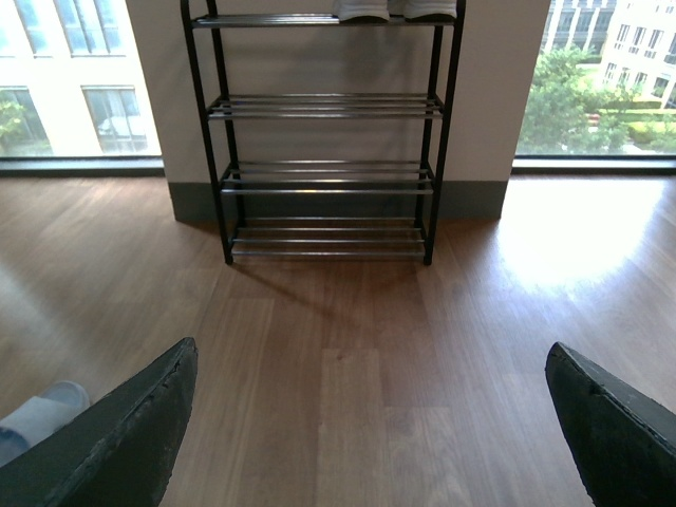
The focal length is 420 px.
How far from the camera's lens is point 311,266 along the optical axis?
1.059m

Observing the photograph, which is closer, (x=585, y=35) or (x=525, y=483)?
(x=525, y=483)

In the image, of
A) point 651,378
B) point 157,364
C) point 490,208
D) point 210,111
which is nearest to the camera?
point 157,364

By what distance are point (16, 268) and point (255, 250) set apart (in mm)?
588

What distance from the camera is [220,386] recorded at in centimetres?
74.3

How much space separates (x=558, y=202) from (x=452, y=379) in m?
0.885

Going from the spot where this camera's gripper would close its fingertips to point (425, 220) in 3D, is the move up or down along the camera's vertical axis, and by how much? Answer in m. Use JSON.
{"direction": "up", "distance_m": 0.132}

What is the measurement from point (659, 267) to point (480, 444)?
73.6 centimetres

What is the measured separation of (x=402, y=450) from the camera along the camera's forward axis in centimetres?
63.8

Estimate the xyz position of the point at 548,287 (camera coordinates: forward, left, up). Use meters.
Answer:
(0.963, -0.484, -0.067)

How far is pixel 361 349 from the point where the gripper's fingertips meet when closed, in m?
0.730

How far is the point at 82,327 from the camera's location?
85.1 cm

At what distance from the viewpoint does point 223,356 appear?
0.800 meters

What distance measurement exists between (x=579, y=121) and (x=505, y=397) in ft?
3.742

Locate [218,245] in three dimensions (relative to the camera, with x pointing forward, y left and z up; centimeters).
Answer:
(114.3, 32.7, 3.5)

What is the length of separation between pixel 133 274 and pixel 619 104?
1.591 m

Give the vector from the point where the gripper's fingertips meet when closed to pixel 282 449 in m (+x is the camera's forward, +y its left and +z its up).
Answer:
(0.544, 0.094, -0.271)

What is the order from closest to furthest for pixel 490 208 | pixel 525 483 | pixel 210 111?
pixel 525 483 → pixel 210 111 → pixel 490 208

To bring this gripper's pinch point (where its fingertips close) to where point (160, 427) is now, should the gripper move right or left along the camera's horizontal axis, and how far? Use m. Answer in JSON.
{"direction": "left", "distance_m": 0.042}

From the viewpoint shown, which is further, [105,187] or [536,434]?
[105,187]

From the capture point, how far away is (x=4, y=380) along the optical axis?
742 millimetres

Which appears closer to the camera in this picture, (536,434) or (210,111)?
(536,434)

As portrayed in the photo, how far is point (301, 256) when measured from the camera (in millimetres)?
1102

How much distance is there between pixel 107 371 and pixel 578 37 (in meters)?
1.561

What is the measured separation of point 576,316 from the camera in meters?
0.878

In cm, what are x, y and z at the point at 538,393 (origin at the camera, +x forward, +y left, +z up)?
(71.9, -34.4, -23.2)

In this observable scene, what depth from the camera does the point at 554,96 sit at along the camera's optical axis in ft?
4.544
